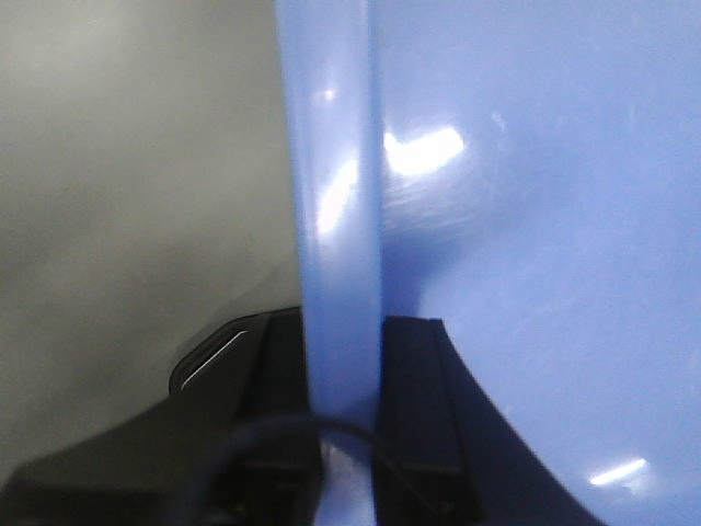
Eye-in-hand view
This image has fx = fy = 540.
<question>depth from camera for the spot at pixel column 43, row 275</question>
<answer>Approximately 93.7 cm</answer>
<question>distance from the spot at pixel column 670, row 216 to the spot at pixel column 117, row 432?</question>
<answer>Approximately 9.2 cm</answer>
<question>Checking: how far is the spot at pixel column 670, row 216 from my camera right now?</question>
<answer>Approximately 9.3 cm</answer>
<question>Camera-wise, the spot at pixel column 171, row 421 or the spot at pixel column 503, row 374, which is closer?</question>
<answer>The spot at pixel column 171, row 421</answer>
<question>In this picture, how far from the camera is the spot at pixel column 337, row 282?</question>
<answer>Approximately 8.3 cm</answer>
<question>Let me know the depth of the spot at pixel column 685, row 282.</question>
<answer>Approximately 10.3 cm</answer>
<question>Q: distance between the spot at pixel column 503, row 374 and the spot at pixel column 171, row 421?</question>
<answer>Approximately 6.9 cm</answer>
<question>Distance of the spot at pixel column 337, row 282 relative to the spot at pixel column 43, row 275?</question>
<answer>Approximately 99.4 cm</answer>
